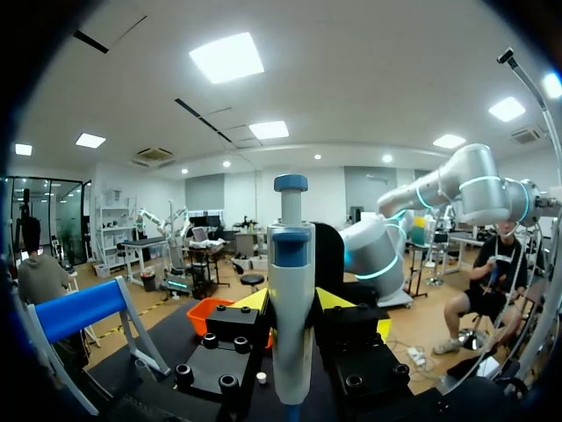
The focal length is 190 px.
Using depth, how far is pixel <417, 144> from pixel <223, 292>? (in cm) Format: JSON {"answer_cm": 471.9}
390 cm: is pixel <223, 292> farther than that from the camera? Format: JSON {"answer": false}
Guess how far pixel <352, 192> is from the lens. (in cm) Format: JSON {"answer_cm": 519.7}
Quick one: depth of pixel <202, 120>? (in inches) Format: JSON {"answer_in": 92.3}
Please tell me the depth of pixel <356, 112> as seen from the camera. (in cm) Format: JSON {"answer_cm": 235.3}
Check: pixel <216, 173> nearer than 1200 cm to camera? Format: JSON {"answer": true}
